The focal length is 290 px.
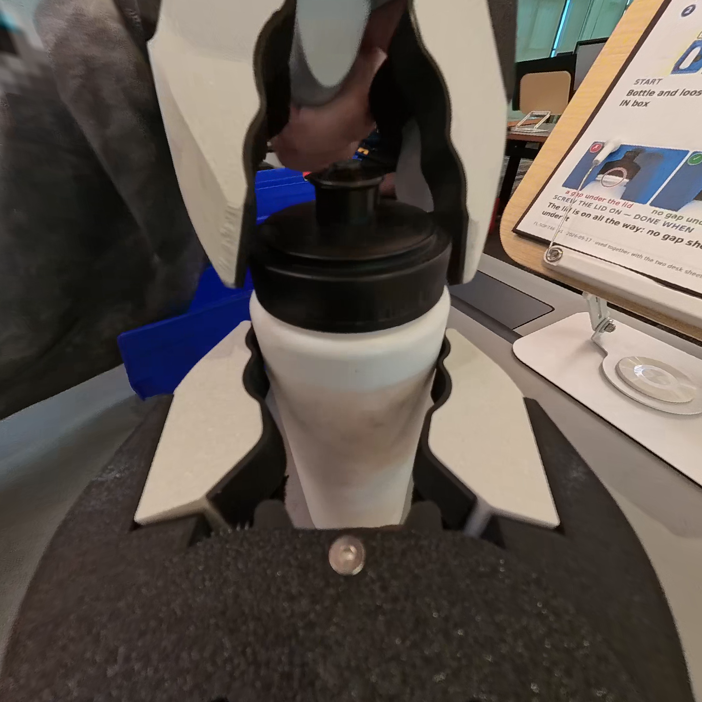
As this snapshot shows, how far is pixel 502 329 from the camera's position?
0.382 m

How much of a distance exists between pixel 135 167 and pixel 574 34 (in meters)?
7.642

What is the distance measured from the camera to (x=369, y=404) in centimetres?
9.8

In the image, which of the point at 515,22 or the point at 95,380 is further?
the point at 95,380

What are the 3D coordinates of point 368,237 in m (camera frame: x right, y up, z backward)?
(0.005, 0.030, -0.078)

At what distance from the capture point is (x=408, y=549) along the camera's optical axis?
5.0cm

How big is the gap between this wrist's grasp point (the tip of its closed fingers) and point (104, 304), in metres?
0.194

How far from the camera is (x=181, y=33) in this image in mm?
67

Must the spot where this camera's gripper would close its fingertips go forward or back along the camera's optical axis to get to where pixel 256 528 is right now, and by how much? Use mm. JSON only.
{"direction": "back", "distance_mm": 87}

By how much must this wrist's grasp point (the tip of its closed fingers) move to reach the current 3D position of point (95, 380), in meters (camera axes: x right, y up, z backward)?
(-0.287, -0.044, -0.189)

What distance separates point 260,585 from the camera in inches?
1.79

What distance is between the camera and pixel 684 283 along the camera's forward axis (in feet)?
0.630

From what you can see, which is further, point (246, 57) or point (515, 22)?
point (515, 22)

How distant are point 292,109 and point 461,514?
15.2 cm

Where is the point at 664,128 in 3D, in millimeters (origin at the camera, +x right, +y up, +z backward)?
(222, 158, -208)

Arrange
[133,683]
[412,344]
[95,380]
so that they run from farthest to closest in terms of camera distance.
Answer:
[95,380] > [412,344] > [133,683]

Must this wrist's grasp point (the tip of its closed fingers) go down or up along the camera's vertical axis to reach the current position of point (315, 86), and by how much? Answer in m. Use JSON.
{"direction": "up", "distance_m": 0.087}

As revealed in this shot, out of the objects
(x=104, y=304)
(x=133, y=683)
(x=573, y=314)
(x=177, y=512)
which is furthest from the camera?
(x=573, y=314)

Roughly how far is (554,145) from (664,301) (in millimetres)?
168

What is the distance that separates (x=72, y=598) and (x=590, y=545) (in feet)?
0.291

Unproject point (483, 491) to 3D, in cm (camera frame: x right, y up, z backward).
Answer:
(2.8, -3.0, -6.3)

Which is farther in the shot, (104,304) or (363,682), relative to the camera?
(104,304)

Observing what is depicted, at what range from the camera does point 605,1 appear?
453.0 centimetres

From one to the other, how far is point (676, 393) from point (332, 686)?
0.400 metres

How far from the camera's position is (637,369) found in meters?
0.307

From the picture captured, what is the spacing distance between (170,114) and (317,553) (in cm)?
9.9

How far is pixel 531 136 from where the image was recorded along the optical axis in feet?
6.214
